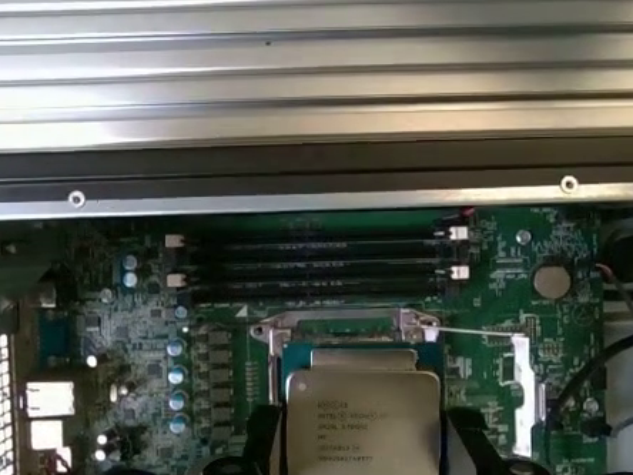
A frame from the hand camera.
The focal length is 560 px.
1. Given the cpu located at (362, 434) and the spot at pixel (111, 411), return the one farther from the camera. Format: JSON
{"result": "spot at pixel (111, 411)"}
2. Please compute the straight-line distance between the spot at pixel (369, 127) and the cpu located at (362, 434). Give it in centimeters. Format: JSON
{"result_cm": 22.8}
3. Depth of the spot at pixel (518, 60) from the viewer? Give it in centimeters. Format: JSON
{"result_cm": 33.5}
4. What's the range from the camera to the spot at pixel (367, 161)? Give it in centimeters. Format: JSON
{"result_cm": 15.6}
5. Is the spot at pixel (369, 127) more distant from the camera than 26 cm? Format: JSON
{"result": true}
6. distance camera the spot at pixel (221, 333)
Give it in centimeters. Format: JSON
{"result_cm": 30.1}
